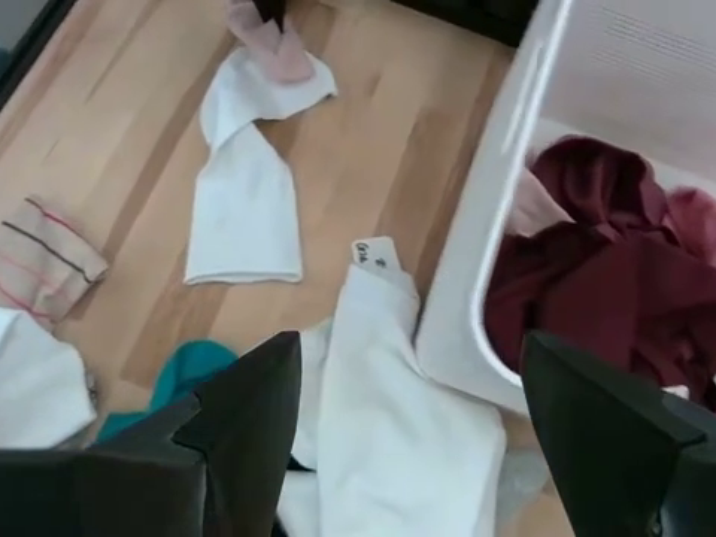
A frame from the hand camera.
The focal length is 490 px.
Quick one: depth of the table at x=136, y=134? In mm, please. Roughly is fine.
401 mm
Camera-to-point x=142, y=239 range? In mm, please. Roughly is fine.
378 mm
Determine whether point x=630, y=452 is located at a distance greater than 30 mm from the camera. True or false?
True
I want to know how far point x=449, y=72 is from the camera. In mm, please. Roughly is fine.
448 mm
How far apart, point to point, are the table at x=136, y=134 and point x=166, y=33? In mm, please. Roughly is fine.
103 mm
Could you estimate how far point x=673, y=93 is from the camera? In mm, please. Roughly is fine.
357 mm
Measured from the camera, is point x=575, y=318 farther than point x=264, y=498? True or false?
True
